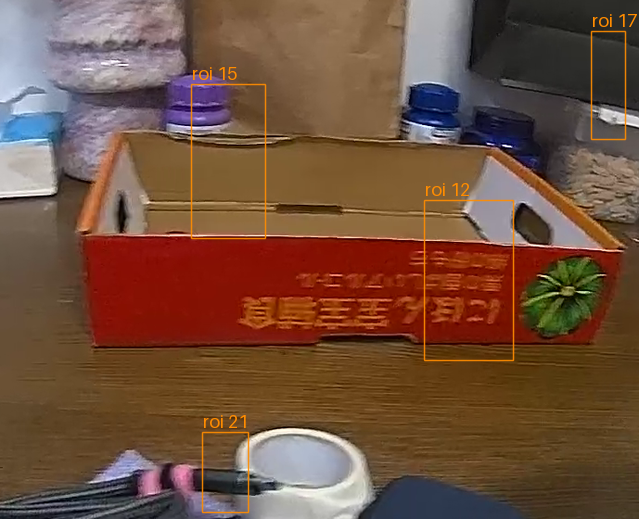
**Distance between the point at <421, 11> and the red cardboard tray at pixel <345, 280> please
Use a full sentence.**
The straight-line distance between the point at <421, 11> and the red cardboard tray at pixel <345, 280> is 43.1 cm.

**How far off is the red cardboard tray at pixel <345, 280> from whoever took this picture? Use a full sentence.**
Seen from the camera, the red cardboard tray at pixel <345, 280> lies at a depth of 38.2 cm.

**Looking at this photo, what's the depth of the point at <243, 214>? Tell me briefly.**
The point at <243, 214> is at a depth of 57.9 cm.

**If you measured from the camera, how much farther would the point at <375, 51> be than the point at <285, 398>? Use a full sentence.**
From the viewpoint, the point at <375, 51> is farther than the point at <285, 398> by approximately 29.1 cm.

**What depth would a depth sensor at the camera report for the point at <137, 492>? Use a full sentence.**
The distance from the camera to the point at <137, 492> is 23.9 cm.

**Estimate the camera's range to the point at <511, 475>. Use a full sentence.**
From the viewpoint of this photo, the point at <511, 475> is 31.2 cm away.

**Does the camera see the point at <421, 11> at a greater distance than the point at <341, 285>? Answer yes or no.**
Yes

